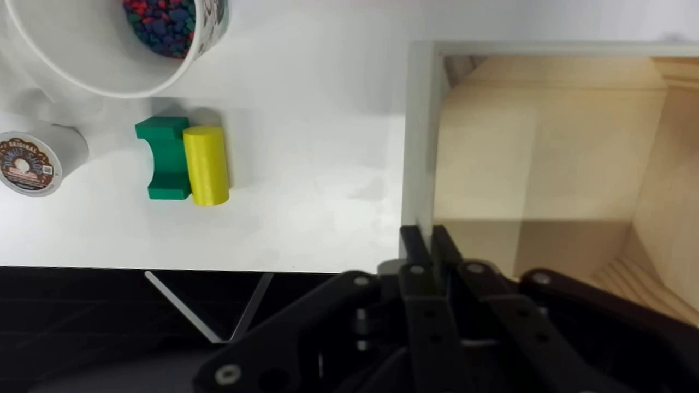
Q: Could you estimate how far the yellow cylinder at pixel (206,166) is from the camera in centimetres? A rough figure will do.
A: about 31 centimeters
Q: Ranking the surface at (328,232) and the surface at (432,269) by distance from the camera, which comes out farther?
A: the surface at (328,232)
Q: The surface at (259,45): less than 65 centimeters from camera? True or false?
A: true
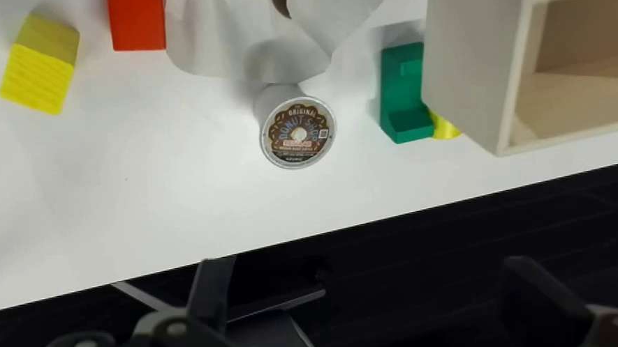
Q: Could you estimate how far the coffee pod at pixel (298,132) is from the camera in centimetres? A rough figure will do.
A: about 31 centimeters
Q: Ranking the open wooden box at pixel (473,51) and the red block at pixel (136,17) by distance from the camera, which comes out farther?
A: the red block
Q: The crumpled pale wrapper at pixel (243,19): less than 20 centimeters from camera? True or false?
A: false
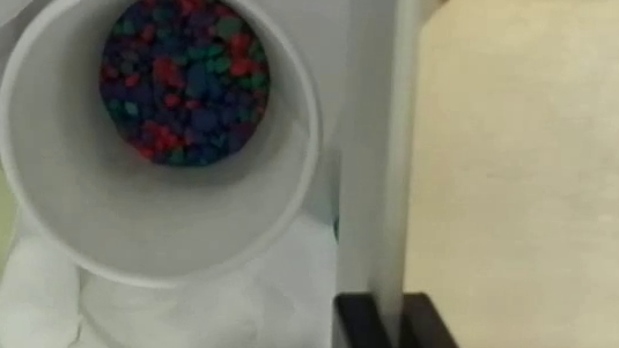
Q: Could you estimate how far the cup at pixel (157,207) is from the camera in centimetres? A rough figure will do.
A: about 28 centimeters
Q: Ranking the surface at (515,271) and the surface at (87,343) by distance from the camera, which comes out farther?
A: the surface at (87,343)
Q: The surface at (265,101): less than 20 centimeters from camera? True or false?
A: false
